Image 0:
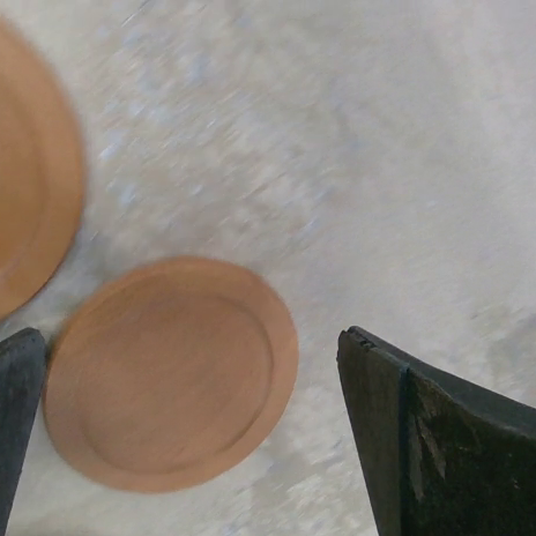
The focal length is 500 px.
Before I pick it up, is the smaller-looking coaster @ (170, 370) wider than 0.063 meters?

yes

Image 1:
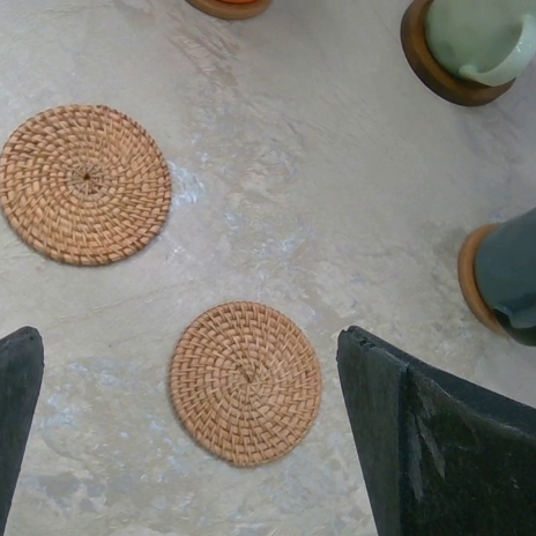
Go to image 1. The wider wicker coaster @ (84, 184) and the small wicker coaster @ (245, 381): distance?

Around 0.157 meters.

